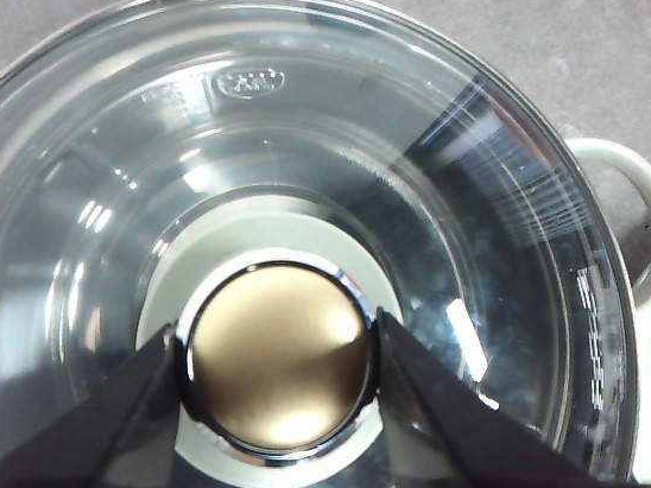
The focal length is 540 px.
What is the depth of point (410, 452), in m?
0.093
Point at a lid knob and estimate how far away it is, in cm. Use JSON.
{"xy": [279, 357], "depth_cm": 11.2}
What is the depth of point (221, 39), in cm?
18.7
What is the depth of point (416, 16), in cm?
34.3
